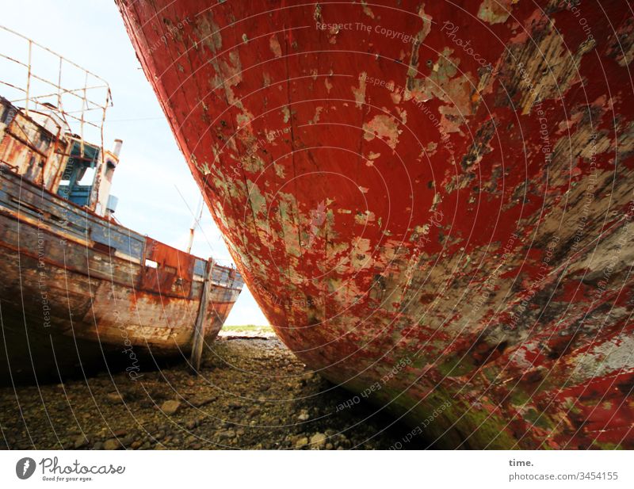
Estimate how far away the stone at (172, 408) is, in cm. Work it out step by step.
Endpoints: (160, 407), (180, 407)
Physical size ≈ 26.7 cm
Size in the image = 180 − 160 = 20 px
Focal length ≈ 270 px
Distance = focal length × physical size ÷ size in the image = 270 × 26.7 ÷ 20 = 360.4 cm
